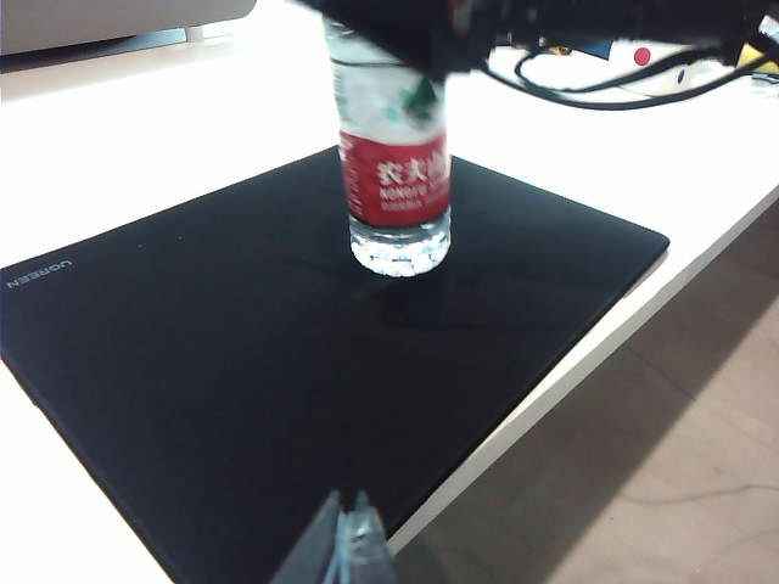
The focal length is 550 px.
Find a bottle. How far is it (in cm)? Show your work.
Pixel: (396, 163)
Opposite edges: (339, 151), (444, 138)
Size in pixels = sqrt((444 - 339)^2 + (151 - 138)^2) = 106 px
True size ≈ 5.6 cm
Depth = focal length * true size / size in pixels = 550 * 5.6 / 106 = 29.1 cm
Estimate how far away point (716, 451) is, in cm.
106.2
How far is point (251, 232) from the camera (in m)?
0.378
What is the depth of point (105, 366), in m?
0.275
